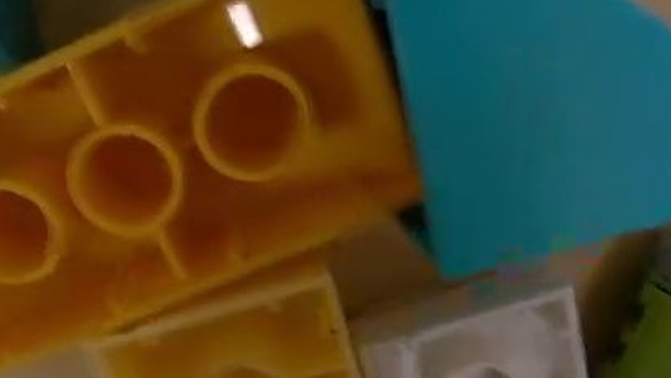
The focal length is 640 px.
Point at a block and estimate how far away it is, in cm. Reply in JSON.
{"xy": [212, 135], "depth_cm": 7.9}
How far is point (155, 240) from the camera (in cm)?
9.0
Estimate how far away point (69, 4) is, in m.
0.094
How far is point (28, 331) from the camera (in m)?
0.092
